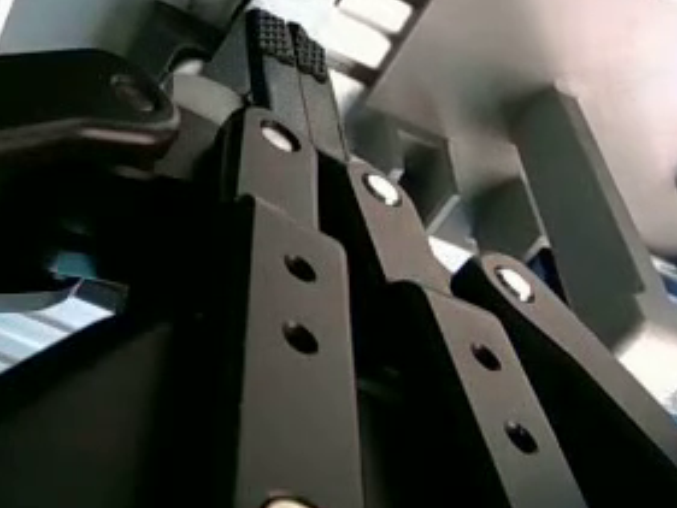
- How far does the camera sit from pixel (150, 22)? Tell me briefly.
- Roughly 19.9 cm.
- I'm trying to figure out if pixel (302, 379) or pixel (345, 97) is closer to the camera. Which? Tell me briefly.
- Going with pixel (302, 379).
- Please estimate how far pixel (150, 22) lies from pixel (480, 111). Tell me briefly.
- About 22.6 cm, straight-line.
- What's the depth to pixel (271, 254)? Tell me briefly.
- Somewhere near 9.6 cm.
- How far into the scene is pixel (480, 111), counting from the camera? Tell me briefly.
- Estimated at 40.3 cm.
